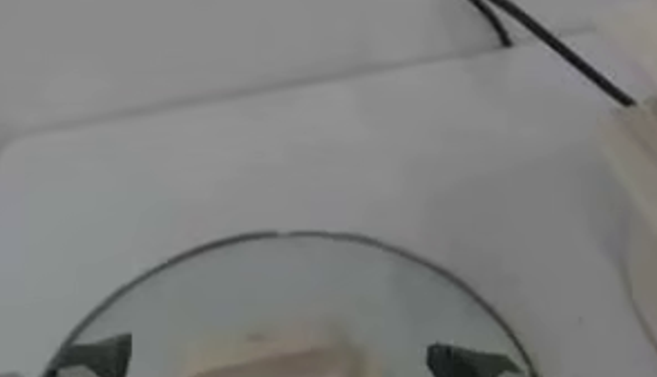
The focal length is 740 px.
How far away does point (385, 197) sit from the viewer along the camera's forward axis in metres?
0.511

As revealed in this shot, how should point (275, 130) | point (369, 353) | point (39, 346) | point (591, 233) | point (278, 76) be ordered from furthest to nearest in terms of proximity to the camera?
point (278, 76)
point (275, 130)
point (591, 233)
point (39, 346)
point (369, 353)

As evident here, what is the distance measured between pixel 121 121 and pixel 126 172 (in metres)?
0.074

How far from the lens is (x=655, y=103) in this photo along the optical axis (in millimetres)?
352

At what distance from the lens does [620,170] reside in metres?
0.336

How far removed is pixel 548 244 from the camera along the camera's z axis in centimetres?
46.7

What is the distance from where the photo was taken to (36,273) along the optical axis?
1.576 ft

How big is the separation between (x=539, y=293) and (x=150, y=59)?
349 millimetres

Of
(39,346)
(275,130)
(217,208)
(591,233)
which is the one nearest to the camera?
(39,346)

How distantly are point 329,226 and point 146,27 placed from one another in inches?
8.96

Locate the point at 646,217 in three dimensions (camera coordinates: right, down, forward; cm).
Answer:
(12.7, 1.2, 31.4)

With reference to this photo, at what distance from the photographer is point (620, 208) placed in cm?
48.6

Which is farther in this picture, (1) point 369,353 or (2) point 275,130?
(2) point 275,130

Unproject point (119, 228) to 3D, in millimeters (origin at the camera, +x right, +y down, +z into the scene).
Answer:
(-149, 28, 508)

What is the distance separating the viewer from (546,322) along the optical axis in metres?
0.423

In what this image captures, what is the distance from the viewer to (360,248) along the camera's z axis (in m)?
0.469

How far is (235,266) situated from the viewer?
1.523 feet

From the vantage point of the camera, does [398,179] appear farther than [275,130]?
No

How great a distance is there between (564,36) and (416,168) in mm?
224

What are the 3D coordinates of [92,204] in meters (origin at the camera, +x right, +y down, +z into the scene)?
(-0.176, 0.012, 0.530)

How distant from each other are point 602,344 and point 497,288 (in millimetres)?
63

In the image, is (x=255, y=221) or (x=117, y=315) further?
(x=255, y=221)

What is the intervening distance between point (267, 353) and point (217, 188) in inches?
8.44
